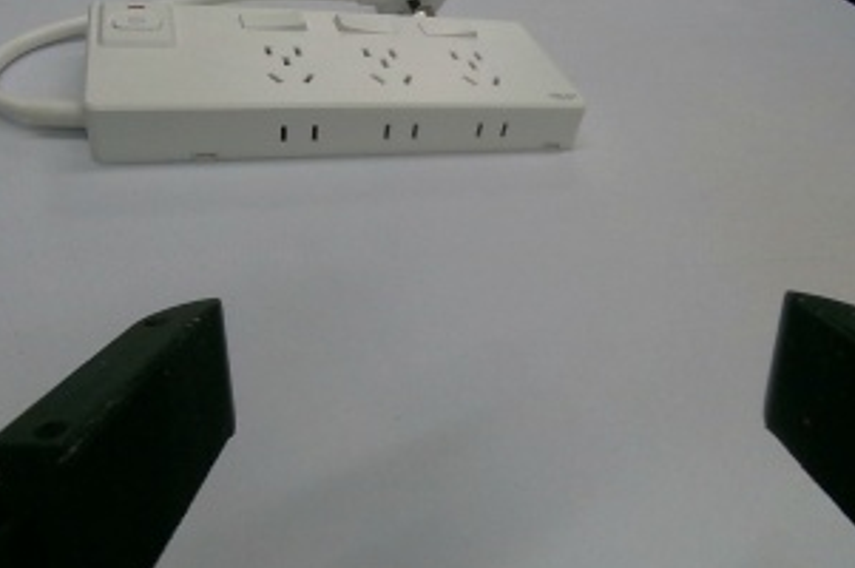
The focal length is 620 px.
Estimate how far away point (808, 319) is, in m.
0.086
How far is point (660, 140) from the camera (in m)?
0.334
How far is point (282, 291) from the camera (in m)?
0.211
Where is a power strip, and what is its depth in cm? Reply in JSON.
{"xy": [220, 80], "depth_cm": 24.5}
